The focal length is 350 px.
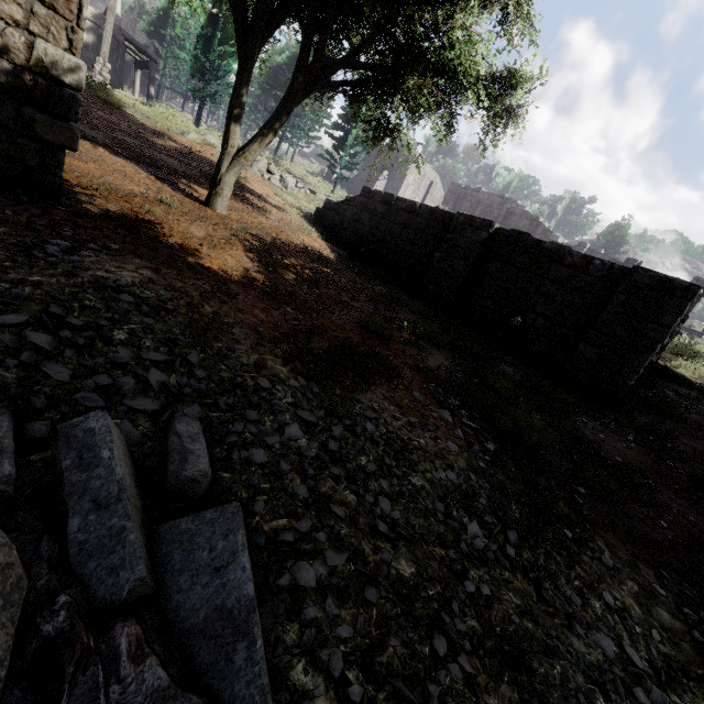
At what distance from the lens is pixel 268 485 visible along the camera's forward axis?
2.91 m

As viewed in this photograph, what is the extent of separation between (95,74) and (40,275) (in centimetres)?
1828

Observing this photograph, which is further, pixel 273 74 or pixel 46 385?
pixel 273 74

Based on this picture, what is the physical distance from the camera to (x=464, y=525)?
3428mm

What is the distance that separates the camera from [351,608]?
2.33 m

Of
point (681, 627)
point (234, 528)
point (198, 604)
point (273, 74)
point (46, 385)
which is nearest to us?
point (198, 604)

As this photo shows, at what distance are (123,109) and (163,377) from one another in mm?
16471

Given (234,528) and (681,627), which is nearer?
(234,528)

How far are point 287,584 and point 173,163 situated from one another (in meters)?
12.3

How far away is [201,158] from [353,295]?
964 cm

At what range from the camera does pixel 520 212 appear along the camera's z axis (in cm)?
2911

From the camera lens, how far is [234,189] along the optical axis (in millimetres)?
11344

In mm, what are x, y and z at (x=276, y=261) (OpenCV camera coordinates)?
(-1728, -2081, 8070)

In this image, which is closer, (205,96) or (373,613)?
(373,613)

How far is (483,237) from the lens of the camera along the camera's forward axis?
34.3ft

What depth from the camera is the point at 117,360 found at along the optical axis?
3303mm

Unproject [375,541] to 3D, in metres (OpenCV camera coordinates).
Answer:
(0.19, 1.54, 2.86)

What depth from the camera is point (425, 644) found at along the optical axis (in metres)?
2.32

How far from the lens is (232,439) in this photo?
10.1 ft

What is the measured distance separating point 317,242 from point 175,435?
987 cm

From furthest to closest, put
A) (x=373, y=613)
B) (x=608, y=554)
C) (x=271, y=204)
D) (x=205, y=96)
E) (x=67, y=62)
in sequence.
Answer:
(x=205, y=96) → (x=271, y=204) → (x=67, y=62) → (x=608, y=554) → (x=373, y=613)

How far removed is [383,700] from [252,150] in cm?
985

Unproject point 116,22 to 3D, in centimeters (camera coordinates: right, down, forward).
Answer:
(-1601, -2236, 2389)
